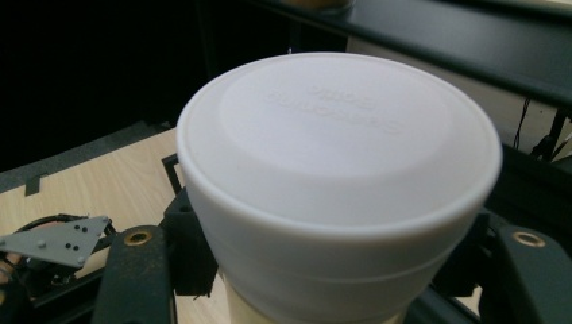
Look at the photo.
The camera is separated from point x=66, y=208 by 17.8 inches.
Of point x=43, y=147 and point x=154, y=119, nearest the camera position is point x=43, y=147.
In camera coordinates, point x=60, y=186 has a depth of 19.2 inches.
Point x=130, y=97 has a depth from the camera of 50.3 inches.
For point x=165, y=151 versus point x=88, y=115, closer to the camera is point x=165, y=151.
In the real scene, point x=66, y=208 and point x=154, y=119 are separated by 40.9 inches, point to point.
